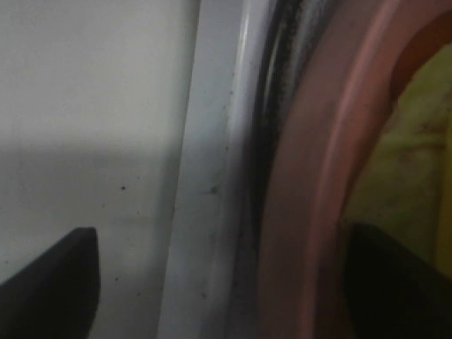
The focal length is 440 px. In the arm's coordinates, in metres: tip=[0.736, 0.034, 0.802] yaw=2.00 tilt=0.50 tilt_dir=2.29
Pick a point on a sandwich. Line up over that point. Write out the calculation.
Sandwich: pixel (420, 143)
Spot straight below the gripper: (217, 255)
Error right in the image ≈ 0.047 m
Error up in the image ≈ 0.032 m
Image right, in the arm's axes = (cos(yaw), sin(yaw)) = (cos(2.00), sin(2.00)) = (-0.416, 0.909)
Image up, in the arm's axes = (-sin(yaw), cos(yaw)) = (-0.909, -0.416)
Move = error right × image right + error up × image up = 0.047 × (-0.416, 0.909) + 0.032 × (-0.909, -0.416) = (-0.049, 0.029) m
New position = tip + move = (0.736, 0.034) + (-0.049, 0.029) = (0.687, 0.063) m
Length of the move = √((-0.049)² + 0.029²) = 0.057 m
Already lined up (within 0.02 m)? 0.057 ≥ 0.02, so no
